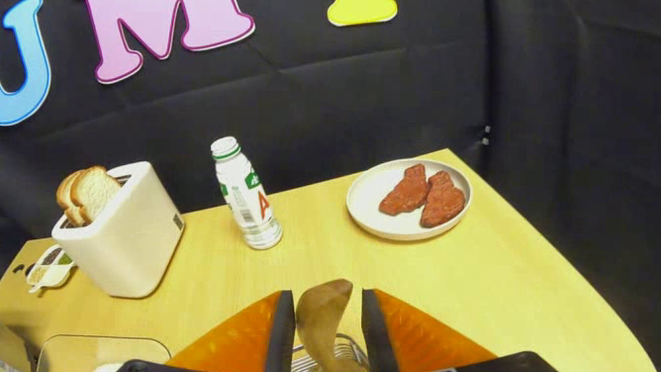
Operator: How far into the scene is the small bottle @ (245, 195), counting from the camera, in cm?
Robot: The camera is 42.2 cm from the small bottle @ (245, 195).
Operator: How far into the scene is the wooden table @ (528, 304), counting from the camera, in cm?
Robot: The camera is 27.6 cm from the wooden table @ (528, 304).
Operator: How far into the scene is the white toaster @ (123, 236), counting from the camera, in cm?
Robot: The camera is 37.1 cm from the white toaster @ (123, 236).
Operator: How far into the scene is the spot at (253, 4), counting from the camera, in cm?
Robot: The camera is 51.4 cm from the spot at (253, 4).
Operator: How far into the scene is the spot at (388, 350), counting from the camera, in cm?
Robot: The camera is 9.4 cm from the spot at (388, 350).
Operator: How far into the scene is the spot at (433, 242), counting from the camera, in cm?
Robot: The camera is 40.4 cm from the spot at (433, 242).
